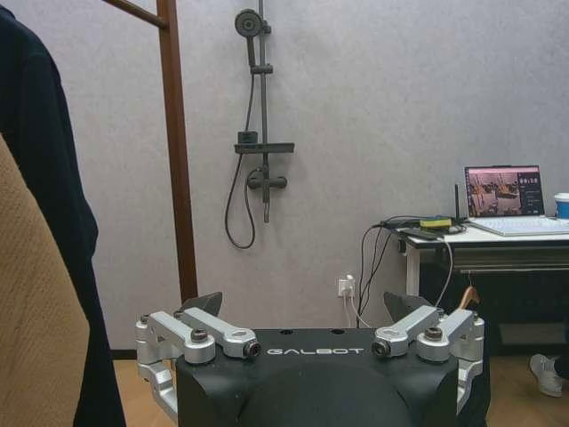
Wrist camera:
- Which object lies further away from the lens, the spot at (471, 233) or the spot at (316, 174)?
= spot at (316, 174)
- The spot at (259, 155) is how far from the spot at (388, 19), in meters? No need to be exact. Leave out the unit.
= 0.9
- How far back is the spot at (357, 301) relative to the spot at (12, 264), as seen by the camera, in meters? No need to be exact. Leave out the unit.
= 1.5
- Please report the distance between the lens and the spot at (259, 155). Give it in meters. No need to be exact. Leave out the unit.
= 1.7
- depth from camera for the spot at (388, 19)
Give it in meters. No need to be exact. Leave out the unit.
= 1.6
